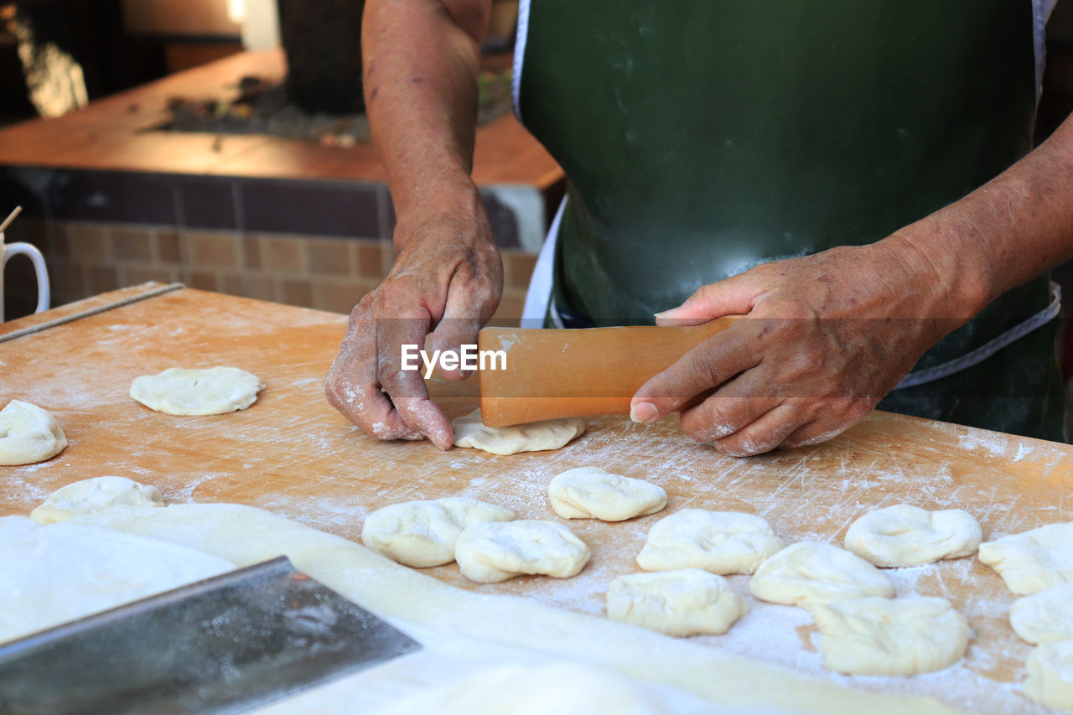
**Okay, and how long is the ball of dough at (891, 635), in metres? Tell me briefly.**
That's around 0.072 m.

**How broad is the wooden rolling pin, in metres? Tell me briefly.**
Around 0.050 m, I'd say.

**The ball of dough at (891, 635) or the wooden rolling pin, which one's closer? Tell me briefly.**
Pretty sure it's the ball of dough.

